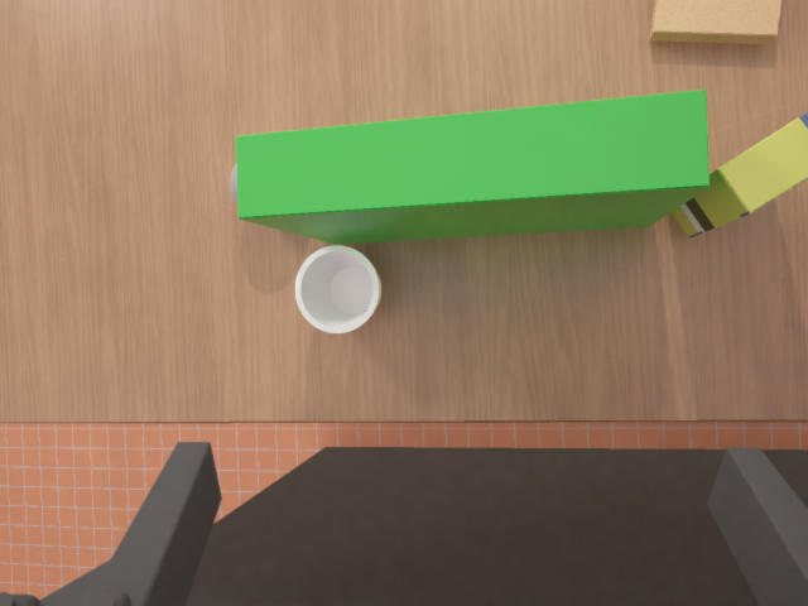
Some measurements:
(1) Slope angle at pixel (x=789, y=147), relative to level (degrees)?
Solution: 0 deg
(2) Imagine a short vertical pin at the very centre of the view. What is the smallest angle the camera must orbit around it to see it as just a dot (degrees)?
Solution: 12 deg
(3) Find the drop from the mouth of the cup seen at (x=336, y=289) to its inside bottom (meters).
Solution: 0.041 meters
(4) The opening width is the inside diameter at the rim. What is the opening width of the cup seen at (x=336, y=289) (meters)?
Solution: 0.055 meters
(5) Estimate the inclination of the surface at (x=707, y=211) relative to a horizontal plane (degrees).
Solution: 90 deg
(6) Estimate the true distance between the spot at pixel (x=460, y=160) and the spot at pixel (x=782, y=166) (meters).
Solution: 0.162 meters
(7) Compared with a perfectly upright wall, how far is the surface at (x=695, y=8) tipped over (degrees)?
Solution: 90 deg
